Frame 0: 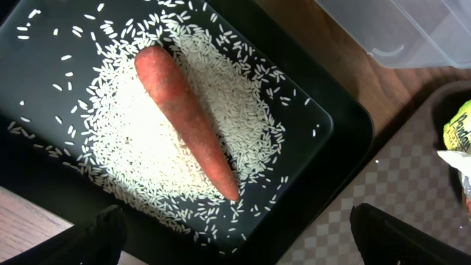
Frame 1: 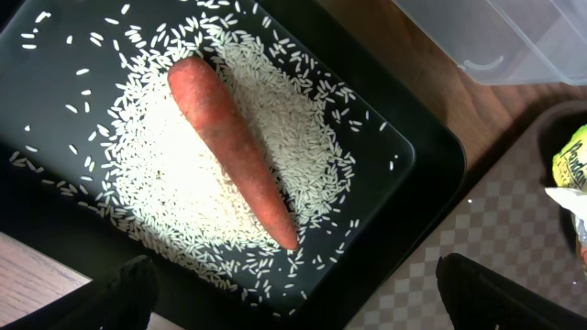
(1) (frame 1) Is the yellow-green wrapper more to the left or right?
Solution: Right.
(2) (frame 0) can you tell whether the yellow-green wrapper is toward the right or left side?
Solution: Right.
